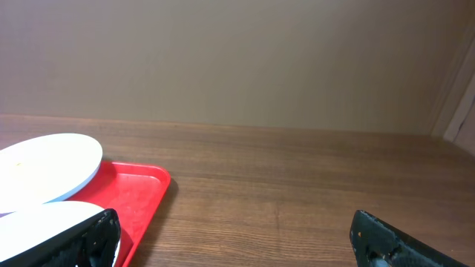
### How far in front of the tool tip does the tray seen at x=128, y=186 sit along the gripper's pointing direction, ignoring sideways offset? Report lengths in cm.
24.5

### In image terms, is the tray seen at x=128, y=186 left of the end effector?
Yes.

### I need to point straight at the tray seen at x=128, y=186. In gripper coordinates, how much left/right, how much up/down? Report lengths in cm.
17.6 to the left; 17.0 down

